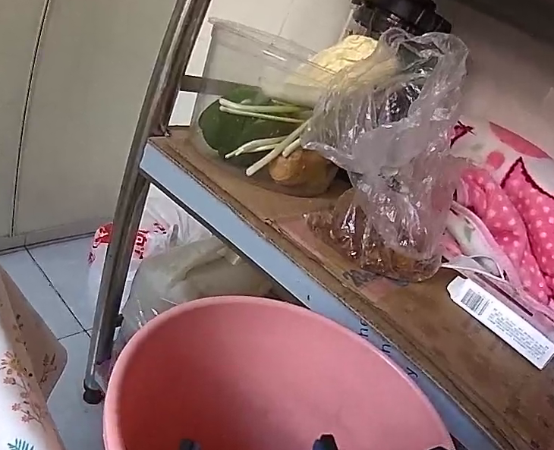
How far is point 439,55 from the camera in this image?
42.3 cm

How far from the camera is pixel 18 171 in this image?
92.9 centimetres

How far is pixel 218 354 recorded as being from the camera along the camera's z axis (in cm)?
32.4

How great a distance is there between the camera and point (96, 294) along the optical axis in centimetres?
96.0

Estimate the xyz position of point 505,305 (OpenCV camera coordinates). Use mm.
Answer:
(230, 71, 428)

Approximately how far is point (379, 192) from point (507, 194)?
30.2 centimetres

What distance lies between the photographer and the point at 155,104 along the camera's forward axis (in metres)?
0.553

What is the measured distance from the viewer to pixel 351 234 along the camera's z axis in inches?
17.21

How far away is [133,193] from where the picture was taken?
0.602m

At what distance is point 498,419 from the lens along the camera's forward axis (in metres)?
0.321

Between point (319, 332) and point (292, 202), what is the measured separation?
0.202 m

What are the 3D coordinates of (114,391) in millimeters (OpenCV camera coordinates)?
(-81, 80, 211)

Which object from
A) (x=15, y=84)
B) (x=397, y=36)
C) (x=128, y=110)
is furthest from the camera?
(x=128, y=110)

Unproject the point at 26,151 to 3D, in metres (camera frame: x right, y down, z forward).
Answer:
(-0.538, -0.187, 0.916)

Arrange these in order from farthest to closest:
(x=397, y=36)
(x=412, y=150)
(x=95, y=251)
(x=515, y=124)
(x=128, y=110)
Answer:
(x=128, y=110) → (x=95, y=251) → (x=515, y=124) → (x=397, y=36) → (x=412, y=150)

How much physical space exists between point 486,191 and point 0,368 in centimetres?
54.9

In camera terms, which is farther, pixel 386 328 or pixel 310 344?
pixel 386 328

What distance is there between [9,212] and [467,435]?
1.017 meters

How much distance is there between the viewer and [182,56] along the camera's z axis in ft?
1.746

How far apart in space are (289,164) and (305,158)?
1.8cm

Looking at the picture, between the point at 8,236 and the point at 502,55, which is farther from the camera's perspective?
the point at 8,236

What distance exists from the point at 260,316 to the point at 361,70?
0.793 feet

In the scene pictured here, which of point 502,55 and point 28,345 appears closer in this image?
point 28,345
